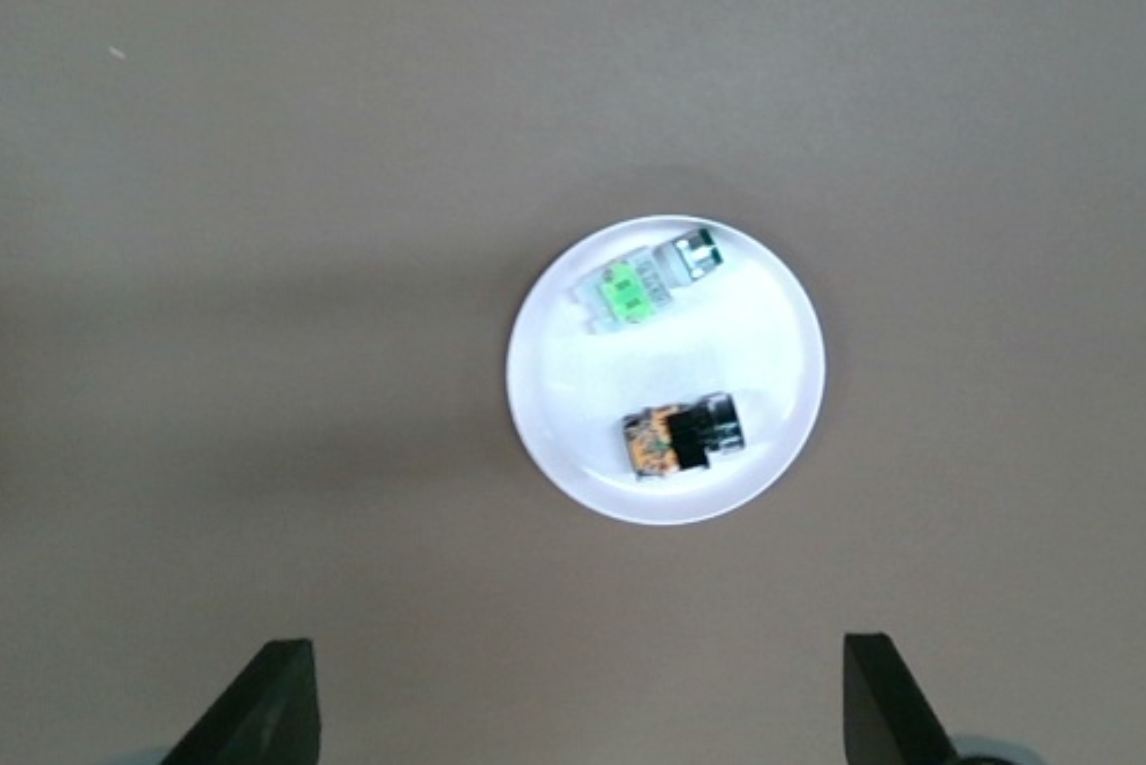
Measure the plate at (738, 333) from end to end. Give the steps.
Physical span ≈ 18.4 cm
Endpoints: (507, 369), (823, 369)
Apparent span = 823 − 507 = 316 px
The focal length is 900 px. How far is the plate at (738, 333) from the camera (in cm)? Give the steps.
Distance from the camera = focal length × physical span ÷ apparent span = 900 × 18.4 ÷ 316 = 52.4 cm
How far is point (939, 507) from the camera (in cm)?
56.2
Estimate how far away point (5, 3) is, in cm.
47.6
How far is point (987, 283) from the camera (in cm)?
53.8
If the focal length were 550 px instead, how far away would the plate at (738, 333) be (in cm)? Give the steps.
Distance from the camera = focal length × physical span ÷ apparent span = 550 × 18.4 ÷ 316 = 32.0 cm
